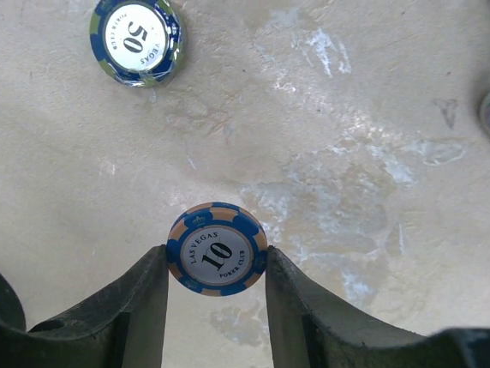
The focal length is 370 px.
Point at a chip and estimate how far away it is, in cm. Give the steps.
Position in the image: (218, 239)
Endpoints: (166, 249), (266, 249)
Span in pixels = 266 - 166 = 100 px
True span ~ 3.8 cm
Depth = focal length * true span / span in pixels = 370 * 3.8 / 100 = 14.1 cm
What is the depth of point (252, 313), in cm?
8.3
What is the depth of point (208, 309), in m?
0.085
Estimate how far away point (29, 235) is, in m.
0.212
